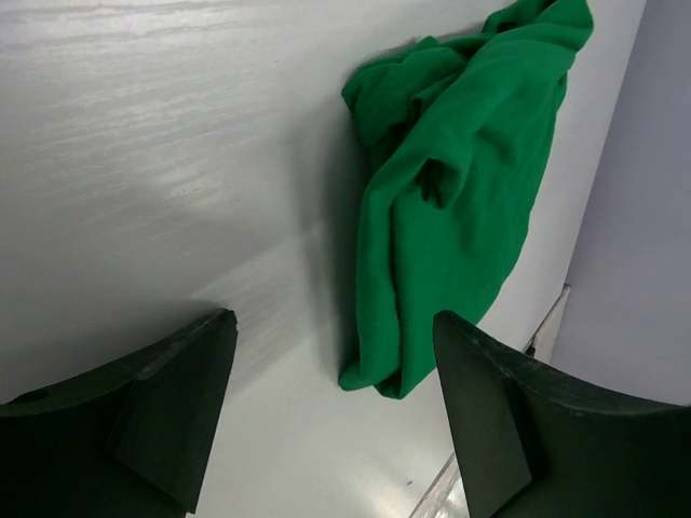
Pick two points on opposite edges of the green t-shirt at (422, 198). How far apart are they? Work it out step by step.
Real size ≈ 18.2 cm
Endpoints: (361, 388), (475, 35)
Size in the image = √((475 - 361)² + (388 - 35)²) = 371 px
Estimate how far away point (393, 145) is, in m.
0.166
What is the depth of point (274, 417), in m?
0.193
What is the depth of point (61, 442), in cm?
6.0
